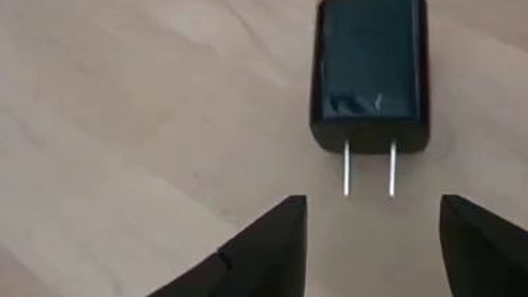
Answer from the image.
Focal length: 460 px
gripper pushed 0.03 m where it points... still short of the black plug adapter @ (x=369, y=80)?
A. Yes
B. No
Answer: B
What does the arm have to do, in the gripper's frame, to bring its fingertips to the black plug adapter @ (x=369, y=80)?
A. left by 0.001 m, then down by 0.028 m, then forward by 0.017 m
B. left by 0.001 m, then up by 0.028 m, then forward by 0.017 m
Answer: B
